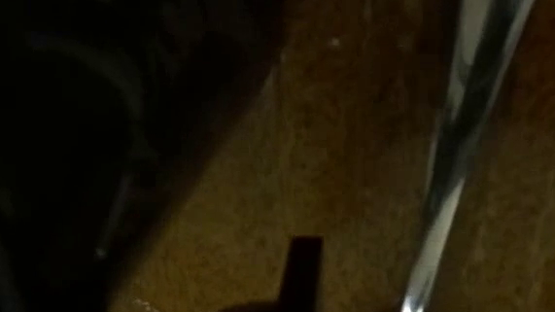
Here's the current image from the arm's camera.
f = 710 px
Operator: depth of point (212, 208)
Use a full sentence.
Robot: Point (212, 208) sits 17.6 centimeters from the camera.
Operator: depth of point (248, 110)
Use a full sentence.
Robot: Point (248, 110) sits 15.8 centimeters from the camera.
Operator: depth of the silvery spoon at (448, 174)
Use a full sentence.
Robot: The silvery spoon at (448, 174) sits 15.4 centimeters from the camera.
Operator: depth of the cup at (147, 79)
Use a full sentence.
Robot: The cup at (147, 79) sits 9.3 centimeters from the camera.
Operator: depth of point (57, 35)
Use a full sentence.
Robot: Point (57, 35) sits 8.1 centimeters from the camera.
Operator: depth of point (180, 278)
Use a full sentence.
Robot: Point (180, 278) sits 18.9 centimeters from the camera.
